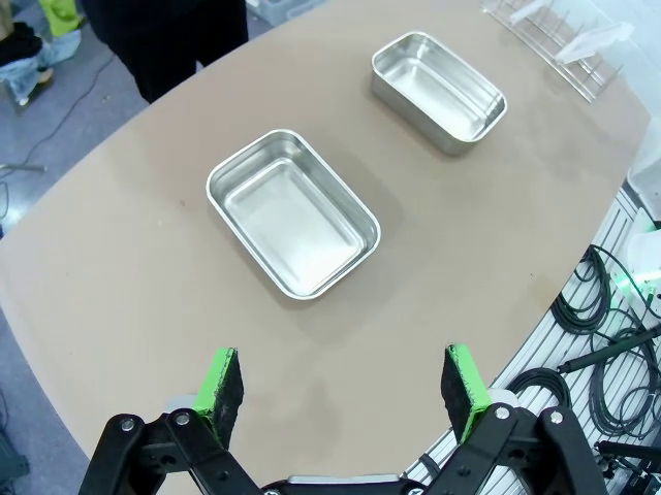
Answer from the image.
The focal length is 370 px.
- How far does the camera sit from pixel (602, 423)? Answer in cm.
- Close to 54.2 centimeters.
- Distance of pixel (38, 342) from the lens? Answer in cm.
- Somewhere near 37.6 centimeters.
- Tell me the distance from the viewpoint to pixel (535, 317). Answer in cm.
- It's about 44.1 centimeters away.
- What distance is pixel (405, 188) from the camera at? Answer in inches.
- Depth: 18.5 inches.
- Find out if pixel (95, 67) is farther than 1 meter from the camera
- Yes.
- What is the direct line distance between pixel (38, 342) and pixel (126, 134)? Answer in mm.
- My estimate is 313 millimeters.
